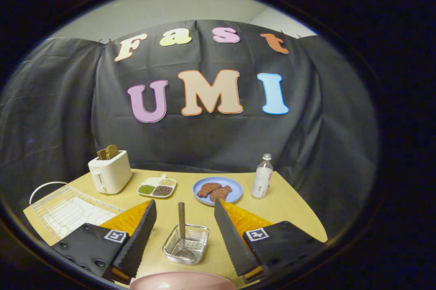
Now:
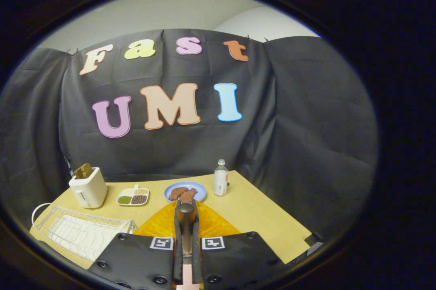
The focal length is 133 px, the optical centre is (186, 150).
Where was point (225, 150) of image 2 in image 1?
[268, 147]
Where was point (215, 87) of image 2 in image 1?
[259, 76]
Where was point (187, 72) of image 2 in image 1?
[227, 59]
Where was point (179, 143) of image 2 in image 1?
[219, 134]
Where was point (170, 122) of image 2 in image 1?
[210, 109]
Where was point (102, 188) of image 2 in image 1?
[125, 174]
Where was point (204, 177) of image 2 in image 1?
[242, 175]
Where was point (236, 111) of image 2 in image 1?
[282, 103]
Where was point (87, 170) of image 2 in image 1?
[112, 152]
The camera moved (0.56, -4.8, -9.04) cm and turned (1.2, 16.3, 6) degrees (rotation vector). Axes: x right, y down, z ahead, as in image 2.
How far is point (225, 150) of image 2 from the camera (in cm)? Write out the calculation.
In image 1: (268, 147)
Lens distortion: too large to triangulate
Depth ≈ 85.9 cm
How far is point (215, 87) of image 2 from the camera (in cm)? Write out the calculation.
In image 1: (259, 76)
Lens distortion: too large to triangulate
Depth ≈ 76.6 cm
